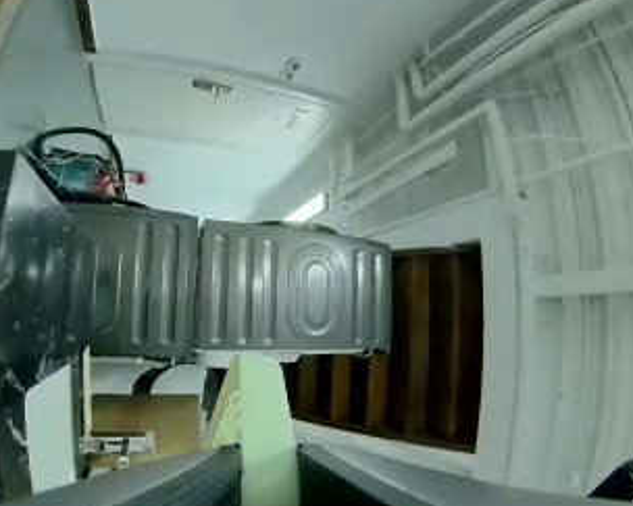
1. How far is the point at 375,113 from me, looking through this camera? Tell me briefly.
Roughly 2.98 m.
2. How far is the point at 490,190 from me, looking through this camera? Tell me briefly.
Roughly 1.83 m.
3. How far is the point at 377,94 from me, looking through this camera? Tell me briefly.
Roughly 2.72 m.
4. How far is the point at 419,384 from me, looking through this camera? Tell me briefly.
Roughly 2.02 m.
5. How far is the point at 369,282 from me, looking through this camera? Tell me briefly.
Roughly 1.41 m.
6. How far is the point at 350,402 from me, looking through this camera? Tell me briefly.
Roughly 2.27 m.
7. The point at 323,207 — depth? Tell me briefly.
About 3.57 m.
